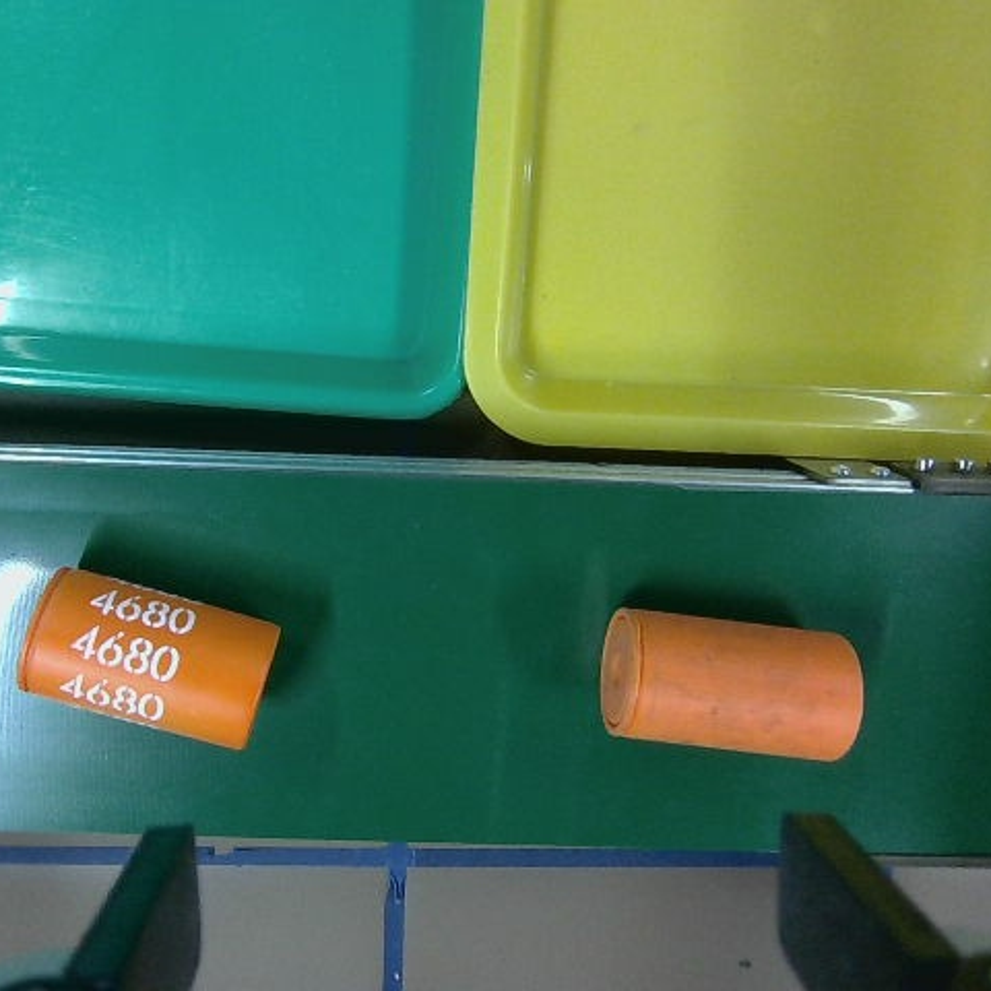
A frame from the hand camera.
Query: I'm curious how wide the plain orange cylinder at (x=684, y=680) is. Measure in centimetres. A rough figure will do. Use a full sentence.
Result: To grasp the plain orange cylinder at (x=684, y=680), the gripper must open about 4 centimetres.
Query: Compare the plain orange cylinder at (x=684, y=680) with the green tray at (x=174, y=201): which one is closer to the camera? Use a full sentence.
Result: Looking at the plain orange cylinder at (x=684, y=680) and the green tray at (x=174, y=201), what sits nearer the lens is the plain orange cylinder.
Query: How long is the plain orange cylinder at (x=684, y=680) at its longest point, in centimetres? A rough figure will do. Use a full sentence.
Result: The actual length of the plain orange cylinder at (x=684, y=680) is close to 9 centimetres.
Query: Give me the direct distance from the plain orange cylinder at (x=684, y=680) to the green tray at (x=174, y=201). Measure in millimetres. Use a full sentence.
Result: From the plain orange cylinder at (x=684, y=680) to the green tray at (x=174, y=201) it is 267 millimetres.
